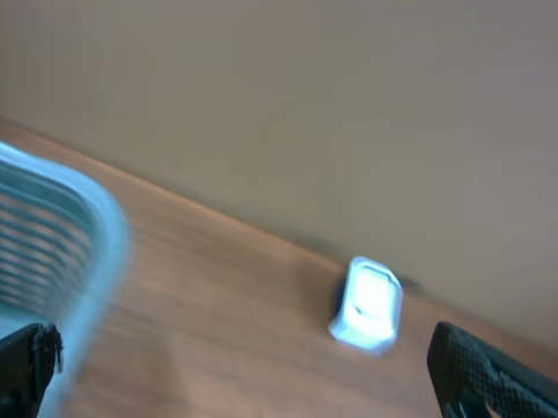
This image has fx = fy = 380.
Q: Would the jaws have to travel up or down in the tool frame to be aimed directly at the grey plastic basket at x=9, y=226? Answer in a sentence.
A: To aim directly at the grey plastic basket at x=9, y=226, the end effector must shift, in its own frame, down.
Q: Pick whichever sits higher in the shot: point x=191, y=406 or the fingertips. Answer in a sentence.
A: In the shot, the fingertips appear higher than point x=191, y=406.
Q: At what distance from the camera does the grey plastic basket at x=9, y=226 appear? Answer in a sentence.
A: The camera sees the grey plastic basket at x=9, y=226 at a depth of 34.2 centimeters.
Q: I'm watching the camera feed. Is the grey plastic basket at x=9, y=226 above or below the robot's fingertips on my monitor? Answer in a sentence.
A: The grey plastic basket at x=9, y=226 appears above the robot's fingertips in the picture.
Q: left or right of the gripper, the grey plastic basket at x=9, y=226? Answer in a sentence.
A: To bring the tool in line with the grey plastic basket at x=9, y=226, nudge it left.
